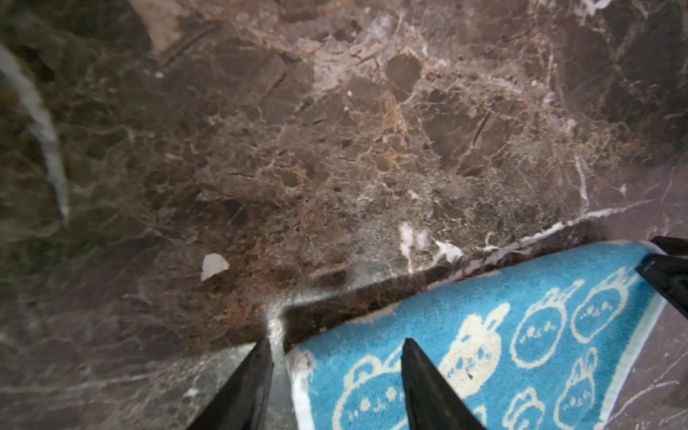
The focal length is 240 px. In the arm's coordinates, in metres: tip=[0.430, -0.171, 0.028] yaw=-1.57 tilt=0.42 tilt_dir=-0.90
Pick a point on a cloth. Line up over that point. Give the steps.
Cloth: at (521, 335)
Where the gripper would land: (329, 347)
Gap right in the picture ≈ 0.130 m
Gap up in the picture ≈ -0.033 m (measured parallel to the ground, though from here the point appears above the landing spot)
Picture right, in the arm's axes = (cos(yaw), sin(yaw)) = (cos(-1.57), sin(-1.57)) = (0.001, -1.000)
Picture up, in the arm's axes = (-sin(yaw), cos(yaw)) = (1.000, 0.001)
Move = gap right × picture right + gap up × picture up = 0.130 × (0.001, -1.000) + (-0.033) × (1.000, 0.001) = (-0.033, -0.130) m
Goal = tip + move = (0.430, -0.171) + (-0.033, -0.130) = (0.397, -0.301) m
Length of the move = √((-0.033)² + (-0.130)²) = 0.134 m
Lined up already (within 0.02 m)? 0.134 ≥ 0.02, so no
